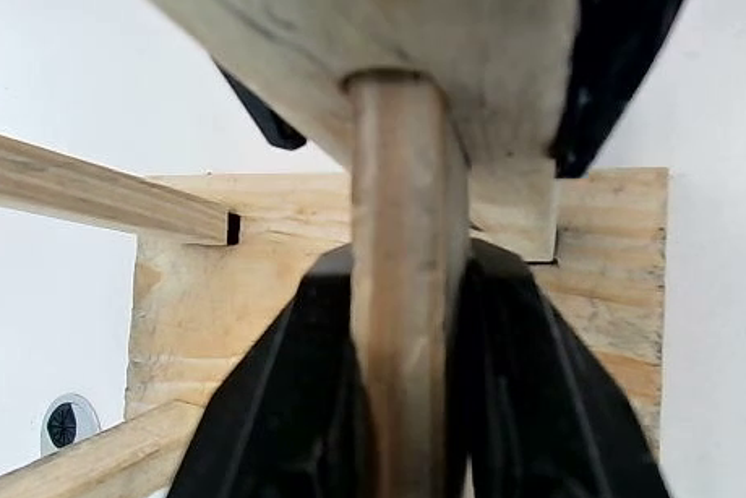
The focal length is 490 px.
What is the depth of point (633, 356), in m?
0.160
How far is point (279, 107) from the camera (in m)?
0.066
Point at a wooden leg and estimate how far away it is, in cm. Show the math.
Position in the image: (411, 226)
Opposite edges: (352, 314), (444, 313)
Size in the image = √((444 − 352)² + (314 − 313)²) = 92 px
True size ≈ 1.2 cm
Distance = focal length × true size ÷ size in the image = 490 × 1.2 ÷ 92 = 6.4 cm
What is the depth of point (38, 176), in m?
0.149
